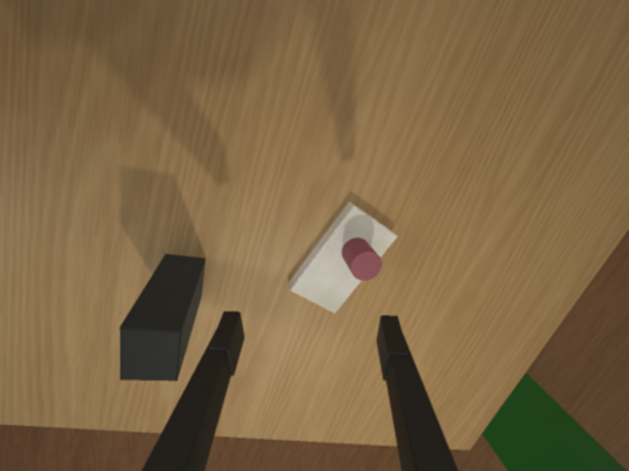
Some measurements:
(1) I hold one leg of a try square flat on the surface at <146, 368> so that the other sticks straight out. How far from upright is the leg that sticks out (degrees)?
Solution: 0
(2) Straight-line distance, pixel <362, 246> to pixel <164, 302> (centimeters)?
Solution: 11.3
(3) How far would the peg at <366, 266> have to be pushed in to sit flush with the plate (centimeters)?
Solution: 2.2
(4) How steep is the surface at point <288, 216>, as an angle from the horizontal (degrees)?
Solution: 0
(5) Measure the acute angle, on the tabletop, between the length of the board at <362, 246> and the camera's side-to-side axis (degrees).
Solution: 54
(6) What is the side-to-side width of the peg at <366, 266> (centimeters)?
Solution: 2.0
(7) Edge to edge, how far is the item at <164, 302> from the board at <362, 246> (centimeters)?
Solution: 5.8
